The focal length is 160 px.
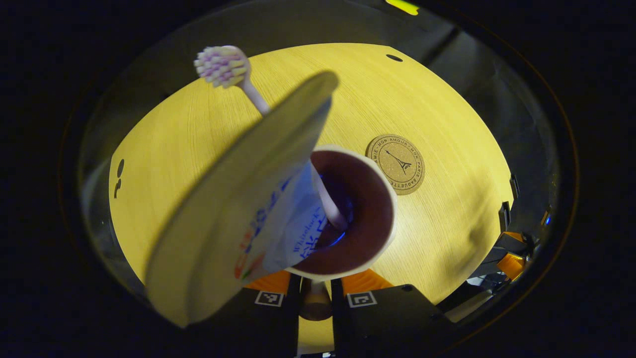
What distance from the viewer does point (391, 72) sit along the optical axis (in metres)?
0.242

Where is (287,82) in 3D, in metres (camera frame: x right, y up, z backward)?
(-0.049, 0.196, -0.213)

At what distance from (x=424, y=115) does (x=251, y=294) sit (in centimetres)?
35.0

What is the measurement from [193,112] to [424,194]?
1.322ft

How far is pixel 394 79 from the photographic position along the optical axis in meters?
0.236

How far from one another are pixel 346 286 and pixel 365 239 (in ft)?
0.127

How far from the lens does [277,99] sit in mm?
204

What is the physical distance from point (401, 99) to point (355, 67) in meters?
0.123

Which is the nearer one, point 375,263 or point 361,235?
point 361,235

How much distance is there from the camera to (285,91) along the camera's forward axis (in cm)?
20.8

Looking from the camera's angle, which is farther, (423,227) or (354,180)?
(423,227)

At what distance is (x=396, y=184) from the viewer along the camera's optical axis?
7.13 inches

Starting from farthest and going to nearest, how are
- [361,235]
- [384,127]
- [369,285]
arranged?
[384,127]
[361,235]
[369,285]

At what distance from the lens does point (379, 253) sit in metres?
0.077

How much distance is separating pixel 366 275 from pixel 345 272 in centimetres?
2.1

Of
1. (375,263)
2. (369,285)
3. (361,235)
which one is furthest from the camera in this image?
(375,263)

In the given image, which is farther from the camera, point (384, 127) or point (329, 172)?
point (384, 127)

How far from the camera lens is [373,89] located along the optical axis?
221mm

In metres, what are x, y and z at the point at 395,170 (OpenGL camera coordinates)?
(0.101, 0.020, -0.185)

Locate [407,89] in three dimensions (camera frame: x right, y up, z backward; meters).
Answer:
(0.185, 0.222, -0.231)

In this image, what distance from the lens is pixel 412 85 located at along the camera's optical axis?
9.35 inches

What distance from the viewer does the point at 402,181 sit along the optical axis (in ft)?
0.600

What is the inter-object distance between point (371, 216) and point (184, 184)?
9.15 inches
